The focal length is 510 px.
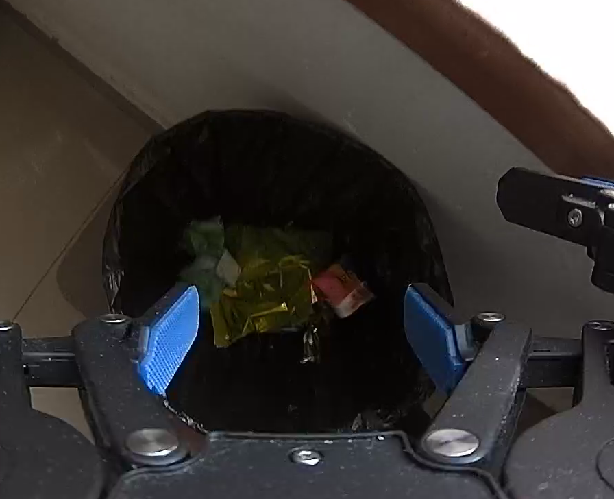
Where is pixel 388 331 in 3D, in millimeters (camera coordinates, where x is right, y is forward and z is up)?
(80, 503, -82)

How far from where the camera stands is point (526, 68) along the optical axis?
0.593ft

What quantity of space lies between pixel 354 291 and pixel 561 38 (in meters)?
0.377

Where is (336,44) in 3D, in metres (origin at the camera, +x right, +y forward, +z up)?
(0.019, 0.302, 0.127)

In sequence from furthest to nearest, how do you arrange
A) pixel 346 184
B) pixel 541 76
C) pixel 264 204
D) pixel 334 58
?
pixel 264 204, pixel 346 184, pixel 334 58, pixel 541 76

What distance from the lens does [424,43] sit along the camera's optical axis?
0.693 feet

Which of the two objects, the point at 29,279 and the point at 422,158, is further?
the point at 29,279

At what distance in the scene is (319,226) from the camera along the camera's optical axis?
549mm

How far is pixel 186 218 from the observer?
0.513m

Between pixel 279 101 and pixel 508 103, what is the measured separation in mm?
262

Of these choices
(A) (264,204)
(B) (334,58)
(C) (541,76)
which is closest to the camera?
(C) (541,76)

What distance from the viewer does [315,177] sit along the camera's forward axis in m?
0.492

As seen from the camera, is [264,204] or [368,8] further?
[264,204]

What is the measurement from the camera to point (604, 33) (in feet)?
0.608

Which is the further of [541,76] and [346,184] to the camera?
[346,184]

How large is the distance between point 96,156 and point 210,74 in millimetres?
352

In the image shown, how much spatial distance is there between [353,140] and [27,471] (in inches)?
15.55

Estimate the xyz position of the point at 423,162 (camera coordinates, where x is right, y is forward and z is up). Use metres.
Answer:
(0.089, 0.381, 0.065)

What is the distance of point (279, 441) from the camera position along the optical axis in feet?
0.216

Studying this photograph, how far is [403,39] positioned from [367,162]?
21.5 centimetres

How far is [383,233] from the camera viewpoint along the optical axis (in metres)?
0.486

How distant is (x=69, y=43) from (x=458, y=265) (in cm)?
62.4

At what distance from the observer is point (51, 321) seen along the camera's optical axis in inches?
28.05
